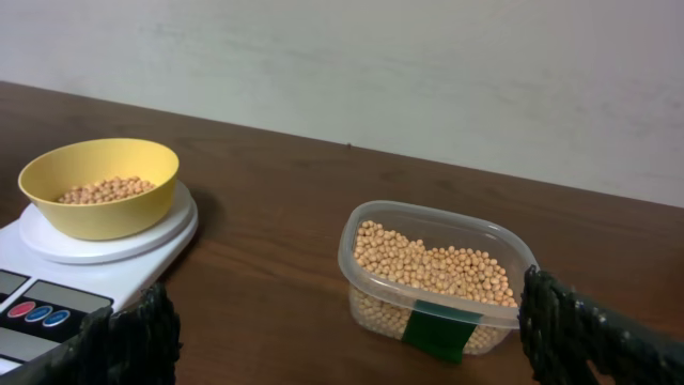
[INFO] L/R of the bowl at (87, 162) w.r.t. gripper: left
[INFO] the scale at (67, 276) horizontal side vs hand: left
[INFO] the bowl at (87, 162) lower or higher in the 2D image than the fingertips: higher
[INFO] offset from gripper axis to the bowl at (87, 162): 9.7 inches left, 1.7 inches down
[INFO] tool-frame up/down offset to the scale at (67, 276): 4.1 inches down
